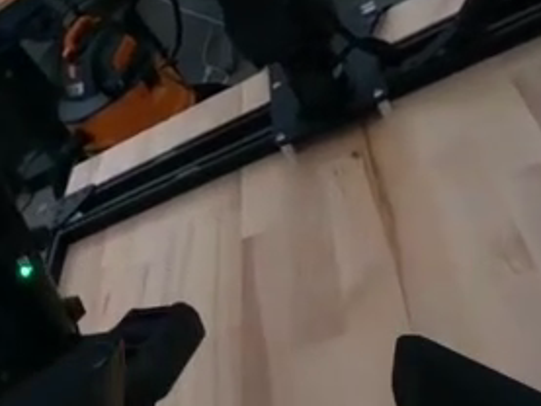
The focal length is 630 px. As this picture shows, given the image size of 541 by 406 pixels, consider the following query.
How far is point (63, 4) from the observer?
3.494 m

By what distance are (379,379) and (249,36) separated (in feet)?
1.106

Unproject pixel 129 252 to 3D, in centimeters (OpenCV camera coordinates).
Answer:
(-16.0, 5.7, 70.3)

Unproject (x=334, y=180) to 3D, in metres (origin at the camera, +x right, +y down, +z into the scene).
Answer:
(0.059, -0.020, 0.617)

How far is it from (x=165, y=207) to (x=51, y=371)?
65.4 cm

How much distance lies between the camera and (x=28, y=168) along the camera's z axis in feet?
9.734

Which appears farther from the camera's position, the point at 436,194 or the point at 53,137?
the point at 53,137

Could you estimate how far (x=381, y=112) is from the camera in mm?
657

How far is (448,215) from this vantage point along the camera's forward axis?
520 mm

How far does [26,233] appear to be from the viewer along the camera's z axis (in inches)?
10.96

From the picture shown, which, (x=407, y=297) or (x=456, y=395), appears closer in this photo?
(x=456, y=395)

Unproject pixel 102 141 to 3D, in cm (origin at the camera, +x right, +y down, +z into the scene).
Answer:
(-62.5, -22.6, 231.6)

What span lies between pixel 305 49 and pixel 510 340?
35.0cm

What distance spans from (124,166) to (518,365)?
0.563 metres

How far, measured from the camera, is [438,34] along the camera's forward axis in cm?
67.5

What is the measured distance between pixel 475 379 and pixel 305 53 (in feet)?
1.926

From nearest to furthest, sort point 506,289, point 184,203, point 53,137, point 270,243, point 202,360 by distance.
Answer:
point 506,289
point 202,360
point 270,243
point 184,203
point 53,137

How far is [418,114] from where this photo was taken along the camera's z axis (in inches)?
24.76

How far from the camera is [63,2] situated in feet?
11.472

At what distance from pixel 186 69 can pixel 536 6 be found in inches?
89.61

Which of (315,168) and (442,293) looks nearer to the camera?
(442,293)

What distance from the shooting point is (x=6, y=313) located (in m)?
0.263

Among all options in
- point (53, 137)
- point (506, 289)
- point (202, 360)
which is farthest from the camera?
point (53, 137)
